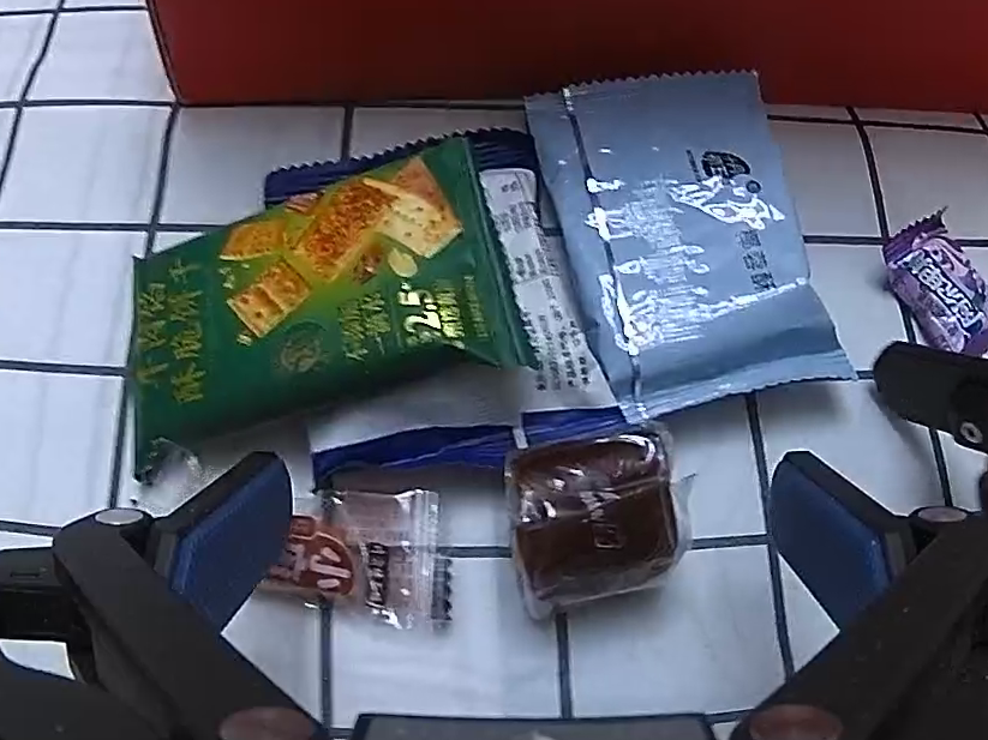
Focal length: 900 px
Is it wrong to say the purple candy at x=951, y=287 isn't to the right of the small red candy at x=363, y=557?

yes

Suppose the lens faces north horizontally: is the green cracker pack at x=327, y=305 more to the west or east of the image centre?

west

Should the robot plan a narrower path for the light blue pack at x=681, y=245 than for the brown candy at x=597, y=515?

no

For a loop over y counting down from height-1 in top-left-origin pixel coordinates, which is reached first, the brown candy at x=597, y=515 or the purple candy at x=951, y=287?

the brown candy

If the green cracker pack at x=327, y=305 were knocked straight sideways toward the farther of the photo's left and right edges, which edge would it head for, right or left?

right

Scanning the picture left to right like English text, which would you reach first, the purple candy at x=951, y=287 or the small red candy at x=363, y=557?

the small red candy

